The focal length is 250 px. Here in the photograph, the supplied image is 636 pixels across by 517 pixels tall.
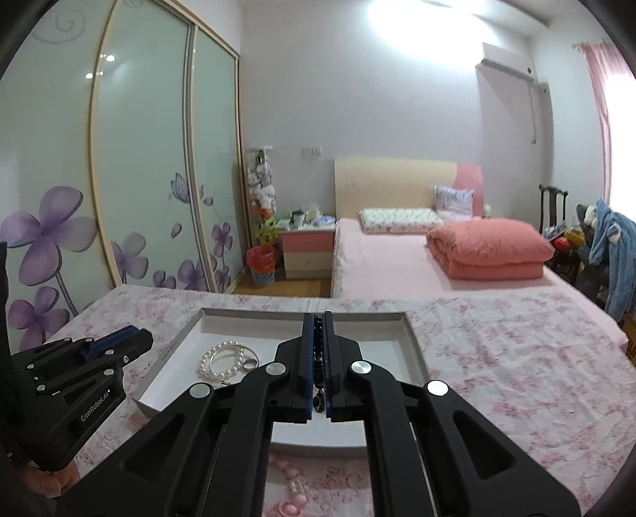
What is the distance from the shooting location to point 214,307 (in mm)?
438

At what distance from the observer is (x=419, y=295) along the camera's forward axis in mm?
1014

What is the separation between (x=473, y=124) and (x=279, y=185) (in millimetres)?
2072

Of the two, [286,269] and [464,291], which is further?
[286,269]

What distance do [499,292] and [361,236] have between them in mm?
1057

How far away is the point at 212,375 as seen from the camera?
266 mm

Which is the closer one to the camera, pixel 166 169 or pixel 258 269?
pixel 166 169

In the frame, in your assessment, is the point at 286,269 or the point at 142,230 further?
the point at 286,269

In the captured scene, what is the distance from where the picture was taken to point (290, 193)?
89.12 inches

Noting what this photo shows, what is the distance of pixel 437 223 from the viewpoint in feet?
5.66

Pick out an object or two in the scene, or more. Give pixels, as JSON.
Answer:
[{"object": "pearl bracelet", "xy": [223, 360]}]

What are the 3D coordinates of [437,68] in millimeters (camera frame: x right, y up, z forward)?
(1179, 1862, 1657)

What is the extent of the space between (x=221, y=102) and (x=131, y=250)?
1.47m

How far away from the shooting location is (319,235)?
200.9 cm

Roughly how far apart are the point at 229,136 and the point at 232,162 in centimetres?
24.8

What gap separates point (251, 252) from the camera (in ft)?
6.96

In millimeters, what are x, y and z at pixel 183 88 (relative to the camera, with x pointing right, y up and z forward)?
(-887, 1122, 1151)

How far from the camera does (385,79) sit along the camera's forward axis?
5.853ft
